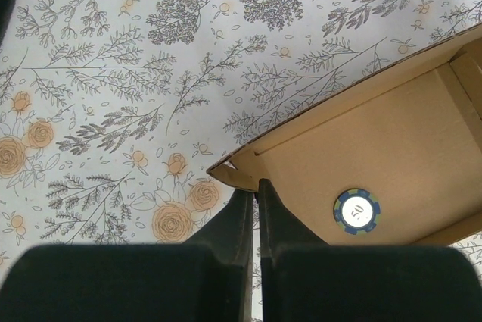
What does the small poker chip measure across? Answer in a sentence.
In reality, the small poker chip is 1.6 inches wide.
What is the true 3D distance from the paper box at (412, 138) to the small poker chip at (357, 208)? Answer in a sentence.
The distance separating the paper box at (412, 138) and the small poker chip at (357, 208) is roughly 3.1 inches.
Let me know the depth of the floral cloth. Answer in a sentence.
The z-distance from the camera to the floral cloth is 12.3 inches.
